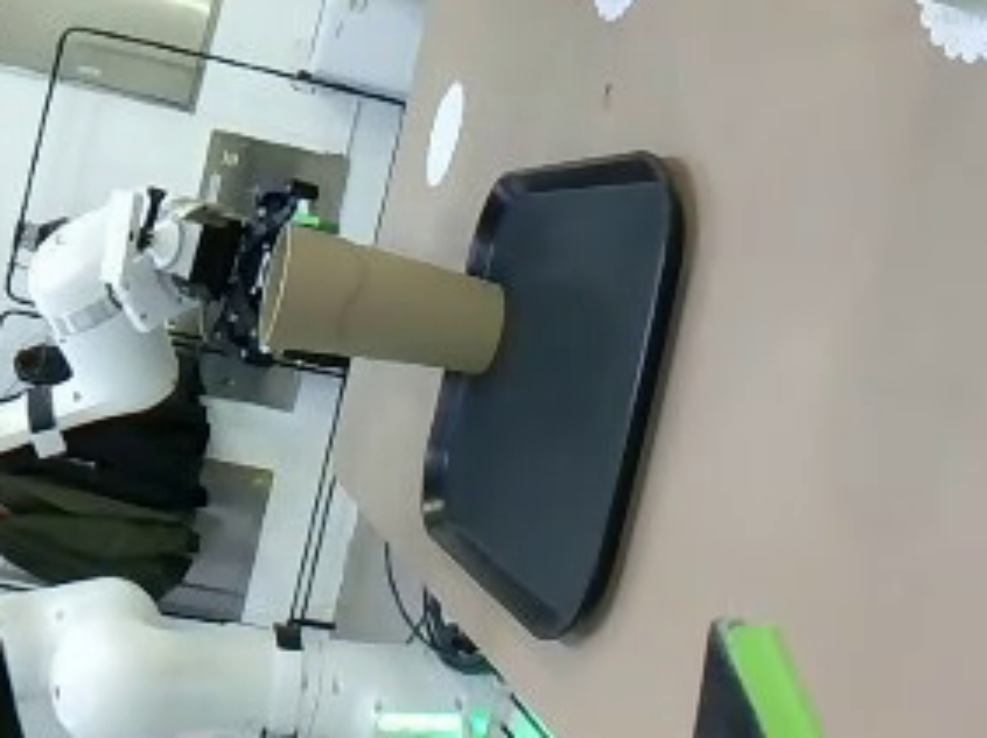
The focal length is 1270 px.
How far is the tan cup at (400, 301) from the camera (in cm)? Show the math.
True size ≈ 16.2 cm
Opposite edges: (267, 287), (500, 312)
Size in the image = √((500 - 267)² + (312 - 287)²) = 234 px
Distance from the camera = focal length × true size / size in the image = 1270 × 16.2 / 234 = 87.9 cm
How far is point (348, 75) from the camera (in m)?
4.53
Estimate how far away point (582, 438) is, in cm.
68.0
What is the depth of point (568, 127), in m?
0.82
